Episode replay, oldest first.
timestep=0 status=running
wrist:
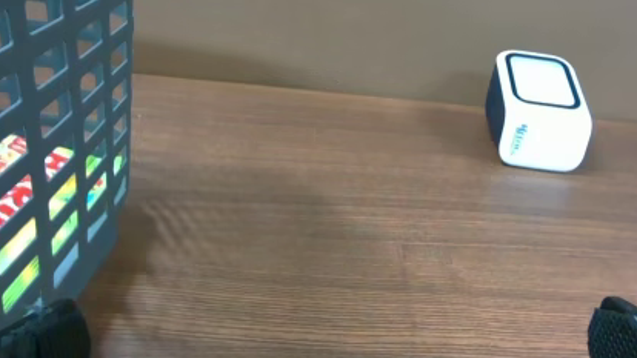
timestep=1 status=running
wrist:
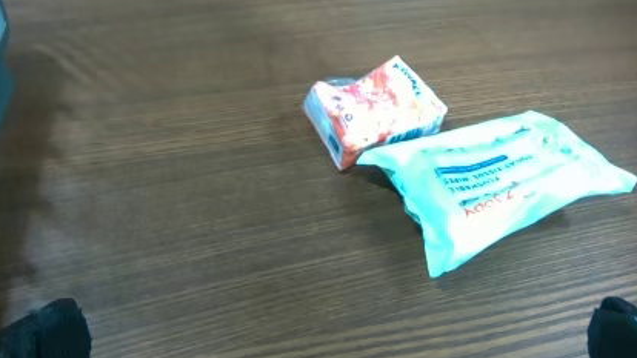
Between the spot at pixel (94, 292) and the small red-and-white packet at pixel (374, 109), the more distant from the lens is the small red-and-white packet at pixel (374, 109).
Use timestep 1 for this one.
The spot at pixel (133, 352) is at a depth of 223 millimeters.
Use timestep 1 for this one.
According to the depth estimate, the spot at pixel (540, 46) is 383 millimeters from the camera.
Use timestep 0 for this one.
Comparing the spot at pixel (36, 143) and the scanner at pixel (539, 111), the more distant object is the scanner at pixel (539, 111).
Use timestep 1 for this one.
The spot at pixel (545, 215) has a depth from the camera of 253 millimeters.
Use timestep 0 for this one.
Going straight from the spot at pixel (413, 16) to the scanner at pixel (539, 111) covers 190 millimeters.
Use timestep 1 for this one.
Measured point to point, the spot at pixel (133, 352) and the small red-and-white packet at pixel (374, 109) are 171 millimeters apart.
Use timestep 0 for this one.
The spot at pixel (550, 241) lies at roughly 409 millimeters from the camera.
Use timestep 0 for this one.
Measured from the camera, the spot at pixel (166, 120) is 523 millimeters away.
